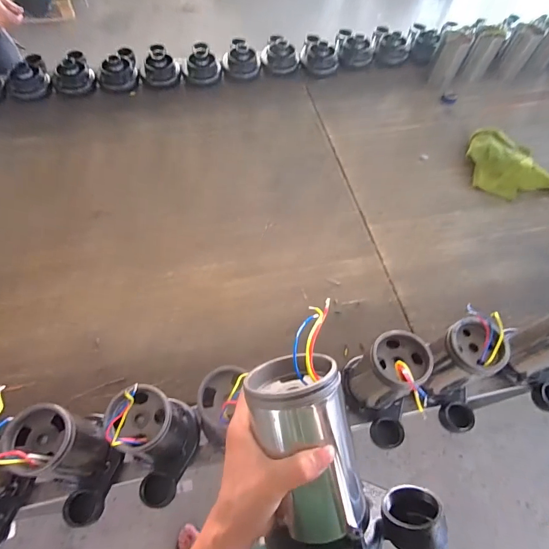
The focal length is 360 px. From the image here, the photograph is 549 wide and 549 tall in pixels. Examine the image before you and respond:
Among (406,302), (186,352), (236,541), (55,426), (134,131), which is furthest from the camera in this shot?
(134,131)

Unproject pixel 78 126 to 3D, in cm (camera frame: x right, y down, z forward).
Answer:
(-57.0, -42.8, 105.6)

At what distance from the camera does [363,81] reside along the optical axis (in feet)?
4.03

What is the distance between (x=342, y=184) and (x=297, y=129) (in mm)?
239

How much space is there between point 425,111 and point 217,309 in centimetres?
92.7

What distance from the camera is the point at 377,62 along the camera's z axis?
131.0cm

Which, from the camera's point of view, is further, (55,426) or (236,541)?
(55,426)

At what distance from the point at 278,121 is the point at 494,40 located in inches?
29.70

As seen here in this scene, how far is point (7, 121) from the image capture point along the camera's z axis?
1.04 meters

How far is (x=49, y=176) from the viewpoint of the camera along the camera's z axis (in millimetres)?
960

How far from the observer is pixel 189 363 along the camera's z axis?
2.329 ft

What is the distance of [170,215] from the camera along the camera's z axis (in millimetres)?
894

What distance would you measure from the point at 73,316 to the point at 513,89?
1560 mm

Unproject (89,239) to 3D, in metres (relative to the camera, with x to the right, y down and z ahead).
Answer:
(-0.444, -0.083, 0.856)

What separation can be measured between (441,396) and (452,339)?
19.0 cm

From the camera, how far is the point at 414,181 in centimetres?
102.7

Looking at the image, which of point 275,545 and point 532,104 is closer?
point 275,545

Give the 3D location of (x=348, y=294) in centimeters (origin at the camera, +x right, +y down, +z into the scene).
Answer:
(16.5, 4.6, 81.2)

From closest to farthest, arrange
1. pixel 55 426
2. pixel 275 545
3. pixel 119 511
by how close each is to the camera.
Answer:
pixel 275 545 → pixel 55 426 → pixel 119 511

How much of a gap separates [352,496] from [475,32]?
1457 millimetres

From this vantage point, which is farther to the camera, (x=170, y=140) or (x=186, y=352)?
(x=170, y=140)

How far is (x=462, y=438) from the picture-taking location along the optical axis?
1461 mm

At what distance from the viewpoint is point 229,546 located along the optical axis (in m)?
0.29
